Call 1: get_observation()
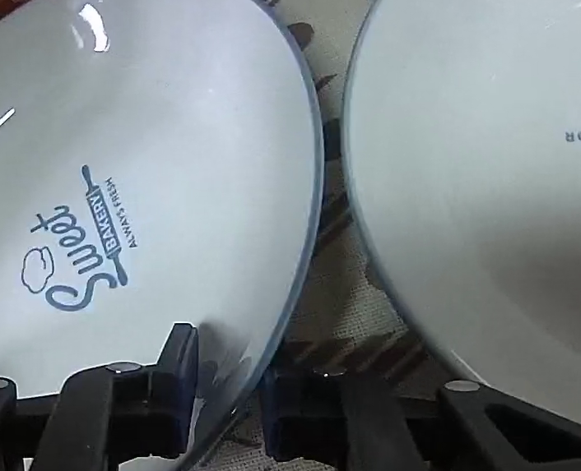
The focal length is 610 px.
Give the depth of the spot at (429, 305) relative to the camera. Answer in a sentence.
Looking through the camera, the spot at (429, 305) is about 12.6 cm away.
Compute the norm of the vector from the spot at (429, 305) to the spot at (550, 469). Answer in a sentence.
The 3D distance between the spot at (429, 305) and the spot at (550, 469) comes to 6.2 cm.
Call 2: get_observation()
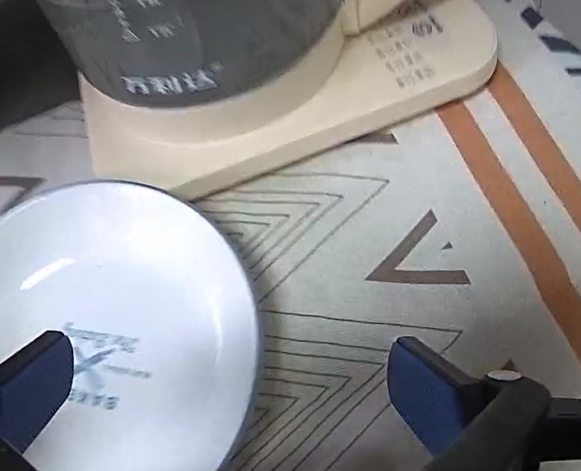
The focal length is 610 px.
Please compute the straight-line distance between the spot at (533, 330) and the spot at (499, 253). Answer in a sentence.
Measured point to point, the spot at (533, 330) and the spot at (499, 253) are 3.9 cm apart.
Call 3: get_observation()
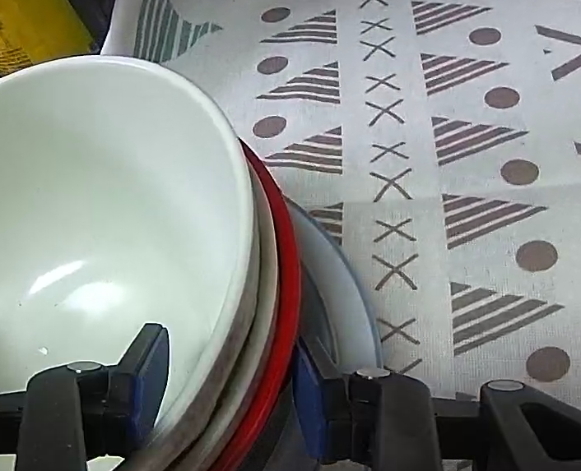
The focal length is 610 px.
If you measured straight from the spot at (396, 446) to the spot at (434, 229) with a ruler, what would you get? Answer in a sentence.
The spot at (396, 446) and the spot at (434, 229) are 19.3 cm apart.
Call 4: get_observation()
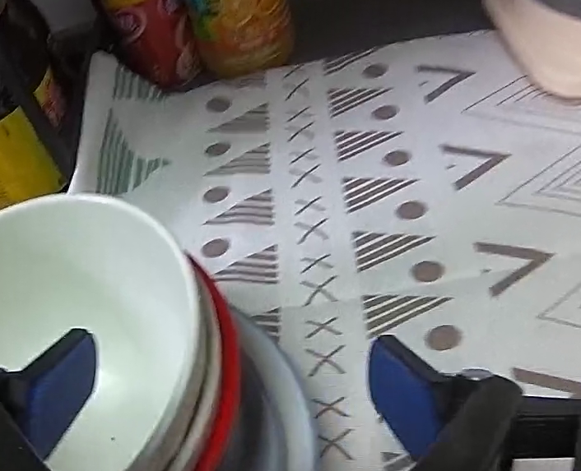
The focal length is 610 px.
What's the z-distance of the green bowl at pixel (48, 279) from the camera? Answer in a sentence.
Measured from the camera, the green bowl at pixel (48, 279) is 25.0 cm away.
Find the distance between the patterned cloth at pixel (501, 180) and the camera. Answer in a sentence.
In this image, the depth of the patterned cloth at pixel (501, 180) is roughly 36.0 cm.
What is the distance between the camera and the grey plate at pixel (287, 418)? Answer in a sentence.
From the viewpoint of this photo, the grey plate at pixel (287, 418) is 24.5 cm away.
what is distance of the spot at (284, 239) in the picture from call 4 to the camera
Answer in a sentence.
The camera sees the spot at (284, 239) in the picture from call 4 at a depth of 36.4 cm.
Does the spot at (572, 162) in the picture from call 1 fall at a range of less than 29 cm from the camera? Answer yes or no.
yes
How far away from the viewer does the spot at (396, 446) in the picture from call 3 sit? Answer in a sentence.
Seen from the camera, the spot at (396, 446) in the picture from call 3 lies at a depth of 7.7 cm.
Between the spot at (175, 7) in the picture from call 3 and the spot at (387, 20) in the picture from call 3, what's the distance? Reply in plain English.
Straight-line distance, the spot at (175, 7) in the picture from call 3 to the spot at (387, 20) in the picture from call 3: 13.5 cm.
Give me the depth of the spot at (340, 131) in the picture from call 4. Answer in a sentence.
The spot at (340, 131) in the picture from call 4 appears at a camera distance of 41.6 cm.
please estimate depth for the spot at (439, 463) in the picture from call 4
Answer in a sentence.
The distance between the lens and the spot at (439, 463) in the picture from call 4 is 7.1 cm.
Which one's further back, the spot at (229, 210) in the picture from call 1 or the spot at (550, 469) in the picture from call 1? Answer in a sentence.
Between the spot at (229, 210) in the picture from call 1 and the spot at (550, 469) in the picture from call 1, the object deeper in the scene is the spot at (229, 210) in the picture from call 1.
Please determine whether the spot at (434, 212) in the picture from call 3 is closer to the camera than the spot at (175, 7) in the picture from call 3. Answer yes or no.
yes
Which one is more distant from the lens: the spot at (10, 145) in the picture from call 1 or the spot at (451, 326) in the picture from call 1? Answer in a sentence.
In terms of distance to the camera, between the spot at (10, 145) in the picture from call 1 and the spot at (451, 326) in the picture from call 1 the larger belongs to the spot at (10, 145) in the picture from call 1.
